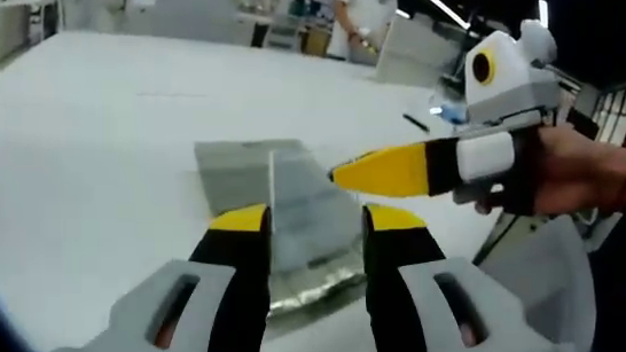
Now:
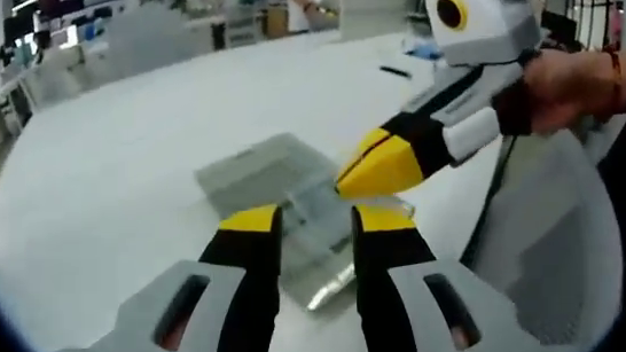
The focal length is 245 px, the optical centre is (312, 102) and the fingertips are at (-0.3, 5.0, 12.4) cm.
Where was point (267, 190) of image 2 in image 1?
[260, 188]
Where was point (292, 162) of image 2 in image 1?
[295, 167]
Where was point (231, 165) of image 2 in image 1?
[233, 150]
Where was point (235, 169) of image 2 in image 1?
[237, 155]
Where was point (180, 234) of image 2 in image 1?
[163, 198]
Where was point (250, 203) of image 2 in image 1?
[241, 192]
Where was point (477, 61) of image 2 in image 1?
[498, 115]
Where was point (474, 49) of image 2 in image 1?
[496, 102]
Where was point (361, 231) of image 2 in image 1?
[372, 230]
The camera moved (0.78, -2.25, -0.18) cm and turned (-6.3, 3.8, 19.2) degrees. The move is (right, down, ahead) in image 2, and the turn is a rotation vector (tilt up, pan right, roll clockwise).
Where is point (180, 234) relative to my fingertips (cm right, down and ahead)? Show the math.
Match in image 1: (163, 198)
Lens distortion: too large to triangulate
Depth ≈ 25.0 cm
Right of the camera ≈ -17.2 cm
Down from the camera ≈ 17.2 cm
From the fingertips = (right, down, depth) − fingertips = (-17.2, 17.2, 25.0) − (-0.3, 5.0, 12.4) = (-16.9, 12.2, 12.6) cm
Would the fingertips close on that exact spot? no
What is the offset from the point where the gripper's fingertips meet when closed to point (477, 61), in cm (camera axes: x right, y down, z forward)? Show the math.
Match in image 1: (498, 115)
Lens distortion: too large to triangulate
Depth ≈ 13.9 cm
Right of the camera ≈ 11.4 cm
Down from the camera ≈ -2.8 cm
From the fingertips = (right, down, depth) − fingertips = (11.4, -2.8, 13.9) − (-0.3, 5.0, 12.4) = (11.7, -7.8, 1.5) cm
Would the fingertips close on that exact spot? no
